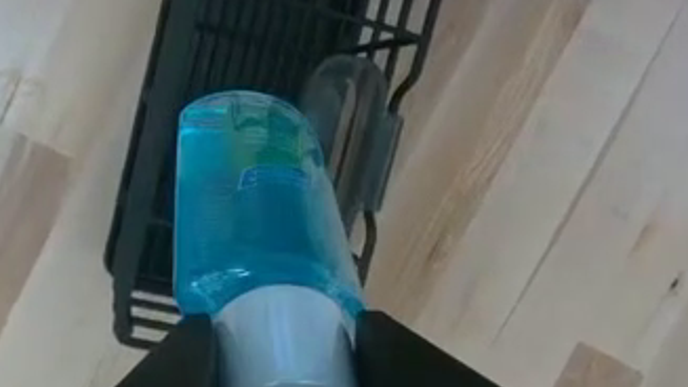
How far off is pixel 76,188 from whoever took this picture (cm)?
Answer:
28.2
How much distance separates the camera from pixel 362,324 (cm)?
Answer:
10.1
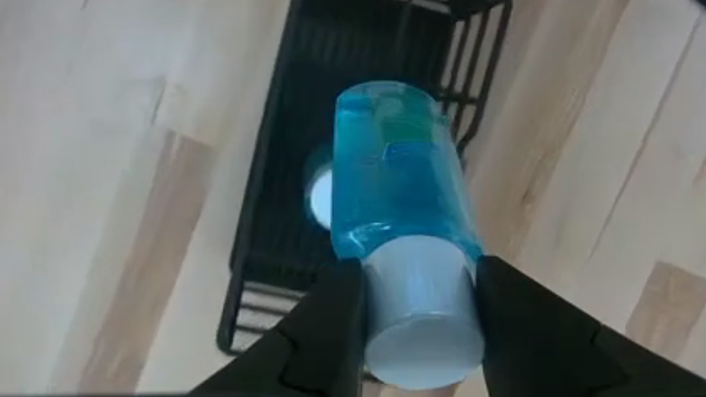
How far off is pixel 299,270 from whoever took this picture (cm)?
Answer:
30.0
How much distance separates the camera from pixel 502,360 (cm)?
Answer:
8.5
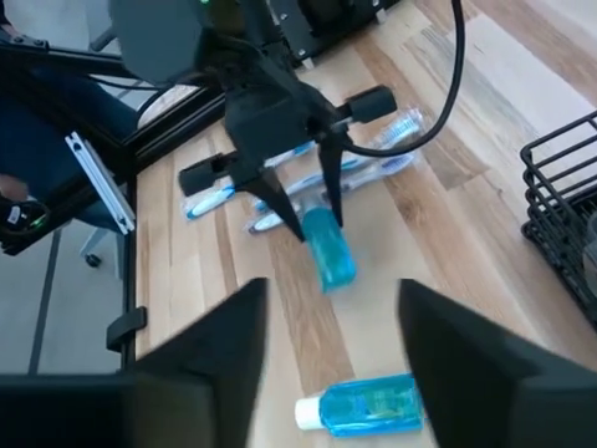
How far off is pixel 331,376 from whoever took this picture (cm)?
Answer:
32.3
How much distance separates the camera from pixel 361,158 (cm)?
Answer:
40.4
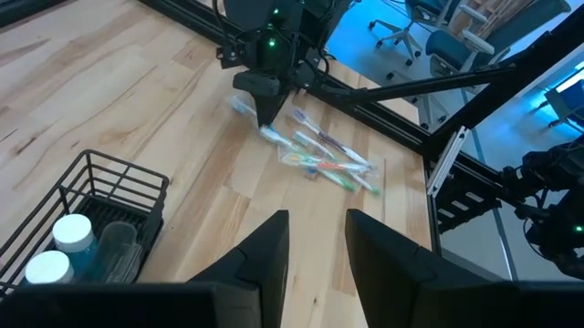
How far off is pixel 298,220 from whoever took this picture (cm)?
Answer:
42.1
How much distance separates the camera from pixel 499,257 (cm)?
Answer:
198.6
